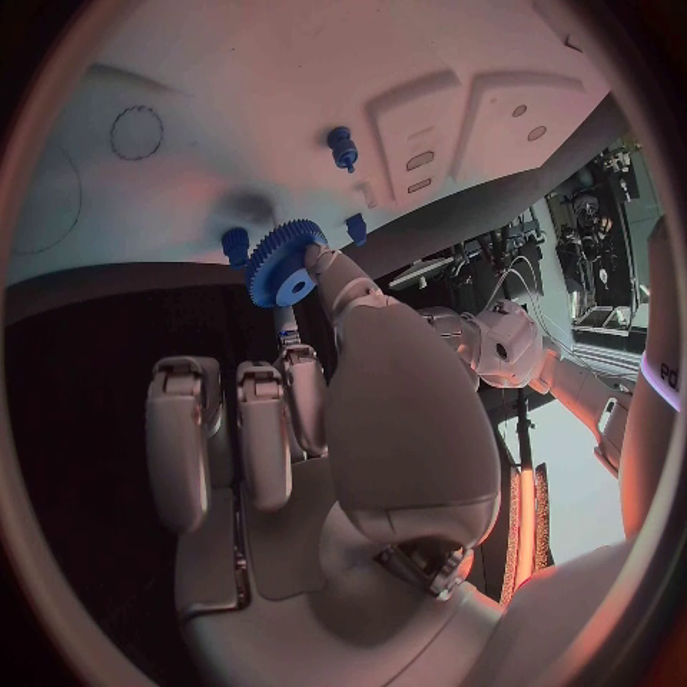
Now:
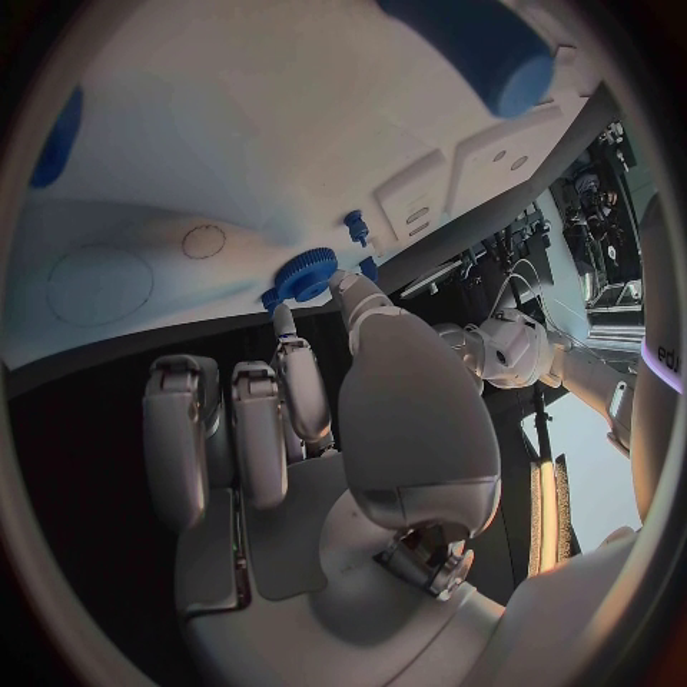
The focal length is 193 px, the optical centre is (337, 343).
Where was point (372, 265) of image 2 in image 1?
[362, 226]
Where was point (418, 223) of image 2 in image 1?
[420, 176]
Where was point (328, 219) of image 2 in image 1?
[307, 131]
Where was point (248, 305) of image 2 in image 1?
[205, 249]
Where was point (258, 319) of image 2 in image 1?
[223, 275]
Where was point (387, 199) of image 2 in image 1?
[385, 116]
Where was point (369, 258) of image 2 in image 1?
[359, 215]
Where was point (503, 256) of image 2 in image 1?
[497, 258]
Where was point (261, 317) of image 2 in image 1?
[225, 271]
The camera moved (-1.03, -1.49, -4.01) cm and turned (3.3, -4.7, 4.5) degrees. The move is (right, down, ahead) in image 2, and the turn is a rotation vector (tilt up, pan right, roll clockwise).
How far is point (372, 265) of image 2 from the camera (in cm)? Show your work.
Match in image 1: (362, 226)
Lens distortion: too large to triangulate
Estimated depth ≈ 23.2 cm
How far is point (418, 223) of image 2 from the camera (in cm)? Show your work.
Match in image 1: (420, 176)
Lens distortion: too large to triangulate
Estimated depth ≈ 17.8 cm
